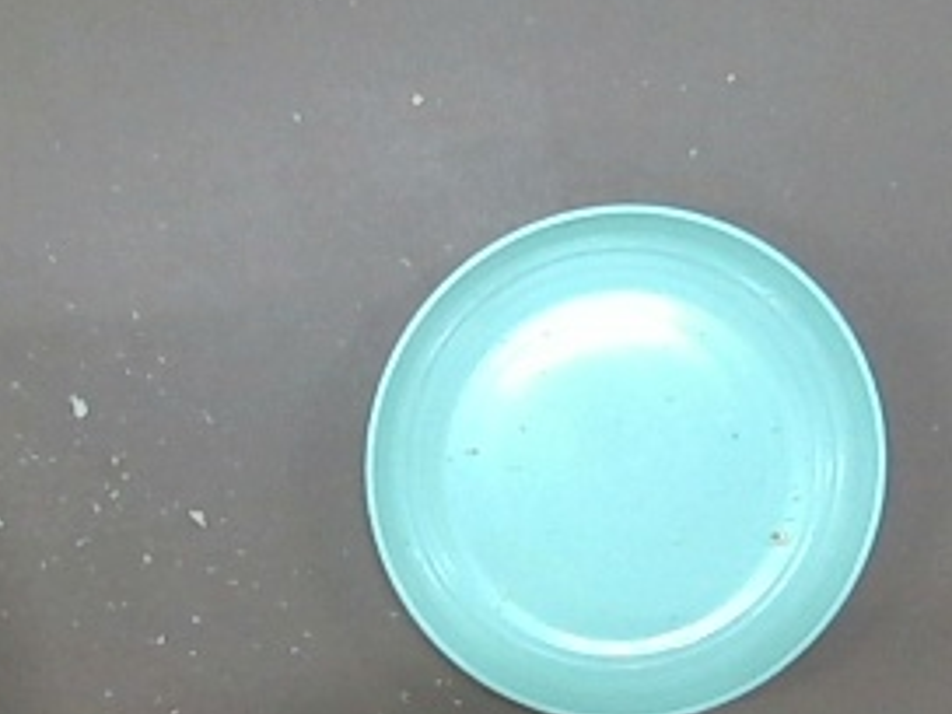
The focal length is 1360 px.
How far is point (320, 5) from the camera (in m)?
0.530
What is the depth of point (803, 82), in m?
0.527
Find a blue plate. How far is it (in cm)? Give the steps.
Location: (628, 449)
Edges: (369, 465), (883, 465)
Size in pixels = 883 - 369 = 514 px
Real size ≈ 19.9 cm
Distance from the camera = focal length * real size / size in pixels = 1360 * 19.9 / 514 = 52.7 cm
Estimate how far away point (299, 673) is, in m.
0.562
